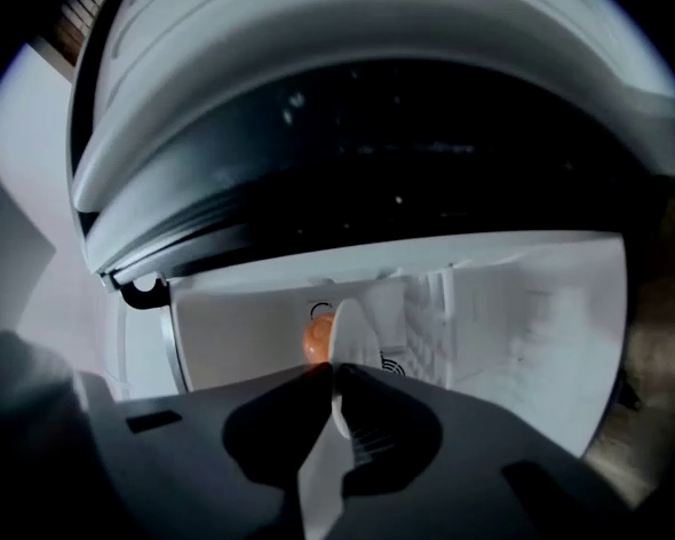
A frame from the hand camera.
Give the depth of the spot at pixel x=316, y=312 relative to the camera. In millimeters, please.
296
In terms of distance from the camera, does the spot at pixel x=375, y=296 exceed the spot at pixel x=216, y=370?
Yep
For the log: distance between the spot at pixel x=299, y=309 and the spot at pixel x=216, y=370 (millimeters)?
167
